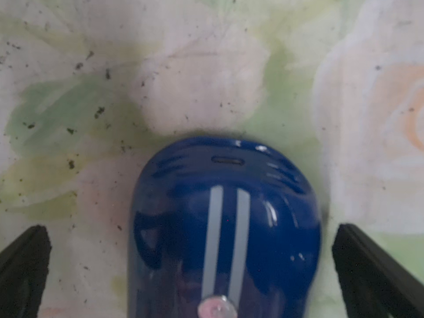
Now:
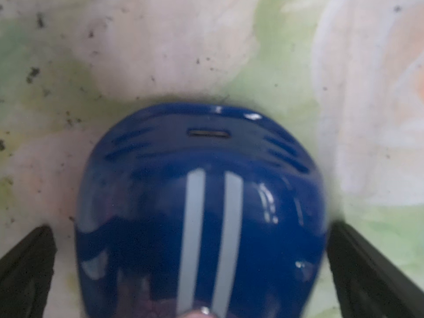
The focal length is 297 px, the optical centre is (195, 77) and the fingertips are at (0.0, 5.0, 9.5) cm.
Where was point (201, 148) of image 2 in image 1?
[221, 171]
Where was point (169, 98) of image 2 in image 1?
[198, 132]
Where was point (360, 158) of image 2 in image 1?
[358, 188]
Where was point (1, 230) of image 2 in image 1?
[64, 234]
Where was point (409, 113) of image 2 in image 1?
[398, 151]
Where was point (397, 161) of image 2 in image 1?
[393, 192]
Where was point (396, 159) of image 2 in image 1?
[391, 191]
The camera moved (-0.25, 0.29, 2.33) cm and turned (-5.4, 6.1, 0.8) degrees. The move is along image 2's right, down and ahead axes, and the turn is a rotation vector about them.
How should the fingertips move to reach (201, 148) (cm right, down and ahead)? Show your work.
Match in image 1: (221, 171)
Lens distortion: small
With the camera's turn undone = (221, 171) rotated by (5.4, -6.1, -0.8) degrees = (190, 141)
Parallax in x = 190 − 201 = -11 px
Pixels from centre = 190 − 195 = -5 px
Depth = (focal length × move right − pixels from centre × move ahead) ÷ parallax = (297 × (-0.25) − (-5) × 2.33) ÷ (-11) = (-74.25 − (-11.65)) ÷ (-11) = -62.6 ÷ (-11) = 5.7 cm
Right of the camera = (x − centre x) × depth ÷ focal length = (201 − 195) × 5.7 ÷ 297 = 0.1 cm
Down from the camera = (y − centre y) × depth ÷ focal length = (148 − 77) × 5.7 ÷ 297 = 1.4 cm
From the fingertips = (right, down, depth) − fingertips = (0.1, 1.4, 5.7) − (0.0, 5.0, 9.5) = (0.1, -3.6, -3.8) cm
Would the fingertips close on that exact spot? no
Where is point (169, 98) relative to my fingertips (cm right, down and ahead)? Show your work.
Match in image 1: (198, 132)
Lens distortion: small
With the camera's turn undone = (198, 132) rotated by (5.4, -6.1, -0.8) degrees = (167, 104)
Parallax in y = 104 − 98 = 6 px, too small to triangulate
Depth ≈ 7.6 cm
Right of the camera = (x − centre x) × depth ÷ focal length = (169 − 195) × 7.6 ÷ 297 = -0.7 cm
Down from the camera = (y − centre y) × depth ÷ focal length = (98 − 77) × 7.6 ÷ 297 = 0.5 cm
From the fingertips = (right, down, depth) − fingertips = (-0.7, 0.5, 7.6) − (0.0, 5.0, 9.5) = (-0.7, -4.5, -1.9) cm
Would the fingertips close on that exact spot? no
